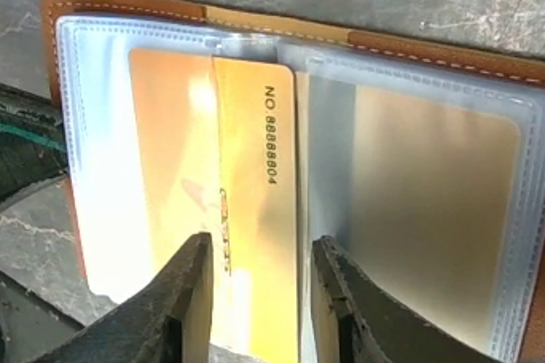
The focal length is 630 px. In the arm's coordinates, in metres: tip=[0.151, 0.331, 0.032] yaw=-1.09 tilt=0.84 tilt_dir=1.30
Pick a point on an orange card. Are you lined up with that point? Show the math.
Orange card: at (249, 136)
Where the gripper would land if lowered straight down: (286, 236)
Offset right in the image ≈ -0.011 m
Offset up in the image ≈ 0.025 m
Image right, in the arm's axes = (cos(yaw), sin(yaw)) = (cos(-1.09), sin(-1.09)) = (0.462, -0.887)
Image up, in the arm's axes = (-sin(yaw), cos(yaw)) = (0.887, 0.462)
Move = offset right * image right + offset up * image up = -0.011 * (0.462, -0.887) + 0.025 * (0.887, 0.462) = (0.017, 0.021) m
Target = tip + move = (0.151, 0.331) + (0.017, 0.021) = (0.168, 0.352) m
Length of the move = sqrt(0.017^2 + 0.021^2) = 0.027 m
Lined up (within 0.02 m)? 0.027 >= 0.02, so no
